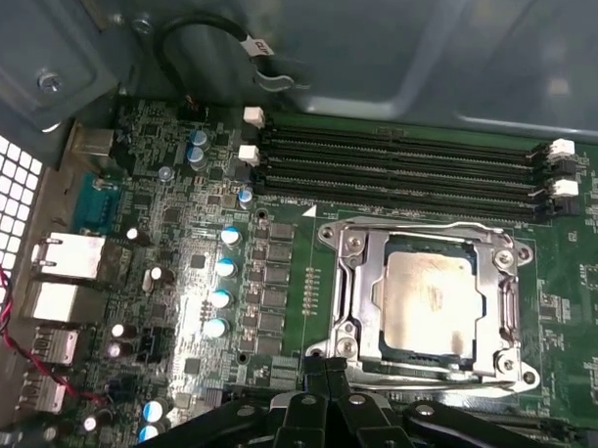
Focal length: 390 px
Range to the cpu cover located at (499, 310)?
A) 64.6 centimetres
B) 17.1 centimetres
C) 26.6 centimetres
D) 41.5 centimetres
B
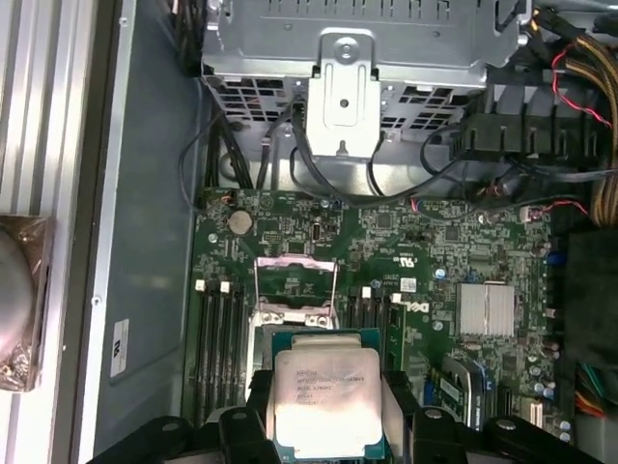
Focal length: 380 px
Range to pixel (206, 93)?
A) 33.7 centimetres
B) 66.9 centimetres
A
